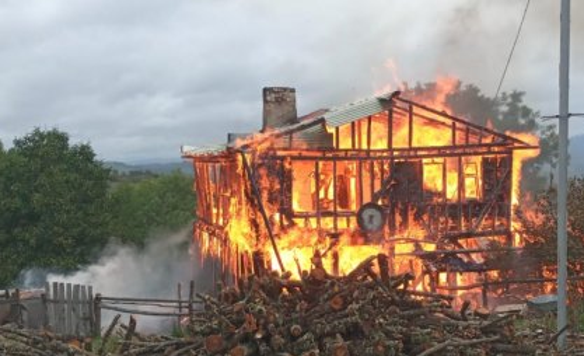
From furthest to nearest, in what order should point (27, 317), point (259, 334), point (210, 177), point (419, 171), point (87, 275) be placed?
point (87, 275), point (210, 177), point (419, 171), point (27, 317), point (259, 334)

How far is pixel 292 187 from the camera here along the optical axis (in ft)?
83.3

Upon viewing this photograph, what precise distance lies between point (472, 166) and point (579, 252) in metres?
5.40

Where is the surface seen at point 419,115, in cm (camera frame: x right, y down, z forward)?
(434, -213, 2617)

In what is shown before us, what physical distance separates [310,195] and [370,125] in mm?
3081

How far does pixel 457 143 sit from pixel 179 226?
87.5ft

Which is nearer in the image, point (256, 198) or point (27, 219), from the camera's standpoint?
point (256, 198)

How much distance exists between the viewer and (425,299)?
1308 centimetres

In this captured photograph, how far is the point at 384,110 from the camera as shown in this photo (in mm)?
25605

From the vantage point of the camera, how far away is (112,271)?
39.1 m

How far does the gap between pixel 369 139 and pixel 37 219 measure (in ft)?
65.4

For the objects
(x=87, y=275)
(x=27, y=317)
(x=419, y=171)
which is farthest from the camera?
(x=87, y=275)

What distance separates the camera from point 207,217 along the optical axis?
109ft

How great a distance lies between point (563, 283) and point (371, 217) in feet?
43.9

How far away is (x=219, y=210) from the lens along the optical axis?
1216 inches

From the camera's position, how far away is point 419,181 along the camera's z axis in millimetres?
26213

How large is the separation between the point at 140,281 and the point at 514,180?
2086 cm

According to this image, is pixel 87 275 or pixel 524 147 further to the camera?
pixel 87 275

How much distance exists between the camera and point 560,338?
1286cm

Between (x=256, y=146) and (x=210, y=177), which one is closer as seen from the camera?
(x=256, y=146)

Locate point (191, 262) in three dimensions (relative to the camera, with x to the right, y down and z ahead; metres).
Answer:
(-4.92, 4.18, 39.08)

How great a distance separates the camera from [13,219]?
3890 cm

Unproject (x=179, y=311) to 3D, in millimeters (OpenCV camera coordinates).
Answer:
(-2940, 3543, 21037)
